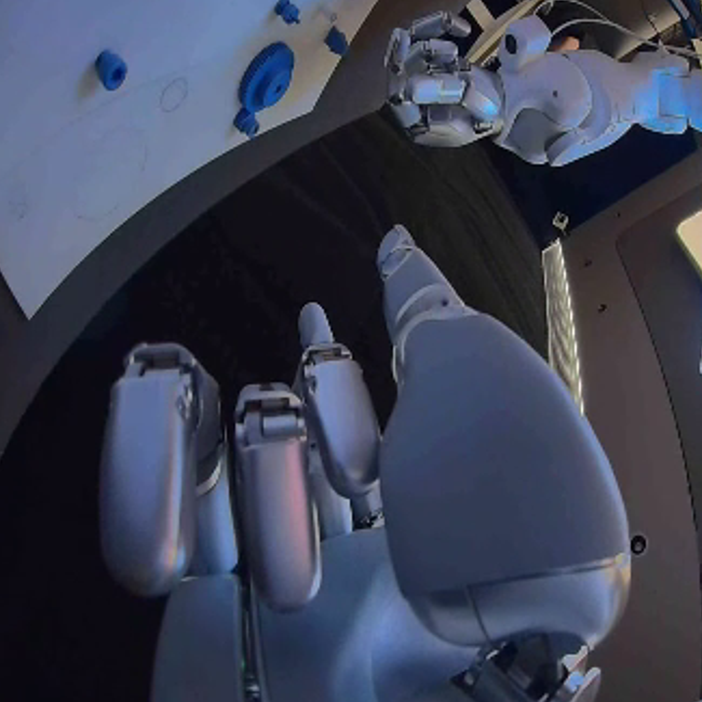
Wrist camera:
* **camera-to-point column 329, row 111 distance:** 0.45 m
* **depth at point column 480, row 249:** 1.64 m
* **more distant: point column 225, row 68 or point column 441, row 167:** point column 441, row 167
* **depth to point column 623, row 314:** 1.40 m
* **deeper object, point column 338, row 102 vs point column 495, row 299:** point column 495, row 299
* **measured distance point column 623, row 314 to point column 329, row 111:** 2.10 m
